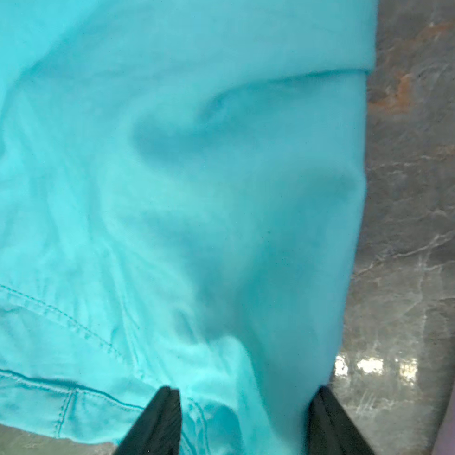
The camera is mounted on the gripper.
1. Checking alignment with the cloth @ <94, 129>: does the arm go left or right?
Left.
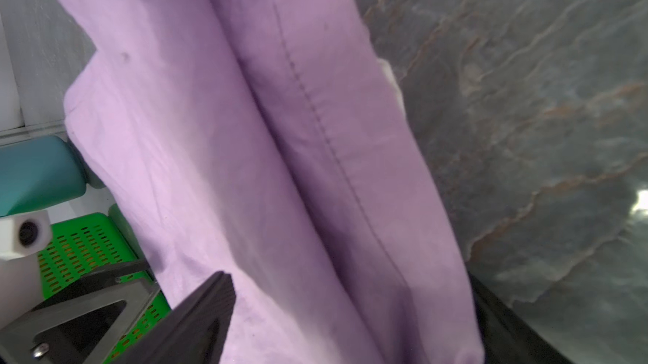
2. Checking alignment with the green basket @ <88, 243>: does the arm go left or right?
Left.
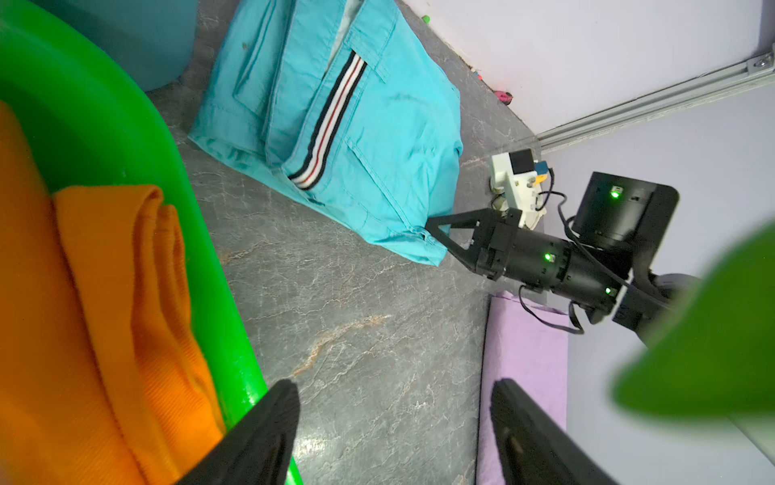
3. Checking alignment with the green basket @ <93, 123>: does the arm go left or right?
Left.
